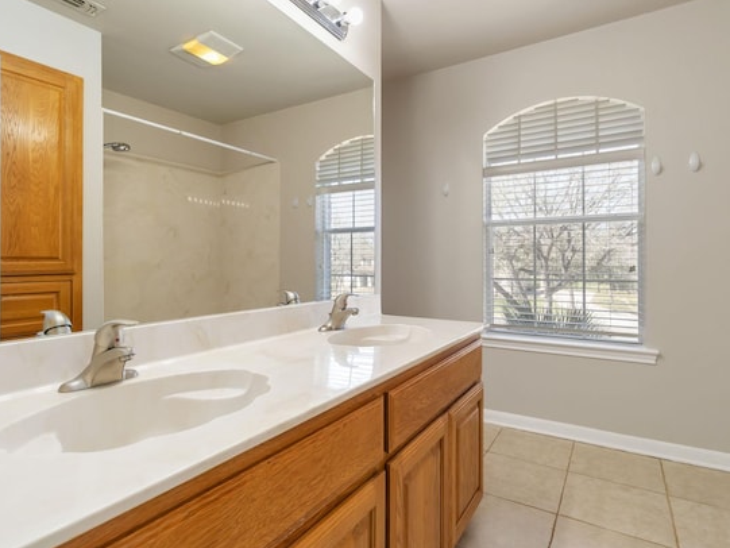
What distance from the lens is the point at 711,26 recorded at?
213 centimetres

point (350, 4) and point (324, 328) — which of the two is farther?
point (350, 4)

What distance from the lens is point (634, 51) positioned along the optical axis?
7.62 feet

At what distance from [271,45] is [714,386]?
2.77m

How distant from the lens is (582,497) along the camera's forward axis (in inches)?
74.0

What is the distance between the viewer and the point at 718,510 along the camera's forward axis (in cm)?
176

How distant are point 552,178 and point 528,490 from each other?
1.87 meters

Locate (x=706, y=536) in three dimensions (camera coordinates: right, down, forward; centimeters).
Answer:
(139, 107, 160)

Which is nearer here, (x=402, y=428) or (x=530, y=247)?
(x=402, y=428)

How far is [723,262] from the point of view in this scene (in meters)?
2.12

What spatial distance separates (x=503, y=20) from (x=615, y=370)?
7.18ft

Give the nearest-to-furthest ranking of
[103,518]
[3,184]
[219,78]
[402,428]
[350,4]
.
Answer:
[103,518] < [3,184] < [402,428] < [219,78] < [350,4]

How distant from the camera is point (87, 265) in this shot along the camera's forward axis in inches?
37.4

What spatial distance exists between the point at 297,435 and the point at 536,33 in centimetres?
277

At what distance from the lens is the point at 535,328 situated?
8.74 feet

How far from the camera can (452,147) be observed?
287cm

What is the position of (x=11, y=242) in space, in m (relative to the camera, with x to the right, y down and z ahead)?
(-0.74, -0.07, 0.82)

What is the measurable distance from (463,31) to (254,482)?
8.86ft

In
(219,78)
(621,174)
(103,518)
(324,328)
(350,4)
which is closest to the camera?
(103,518)

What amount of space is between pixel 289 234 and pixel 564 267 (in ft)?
6.20

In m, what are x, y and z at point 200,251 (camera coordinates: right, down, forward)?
(-0.51, -0.07, 1.21)

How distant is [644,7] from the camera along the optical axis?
7.30 feet

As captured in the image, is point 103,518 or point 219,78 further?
point 219,78
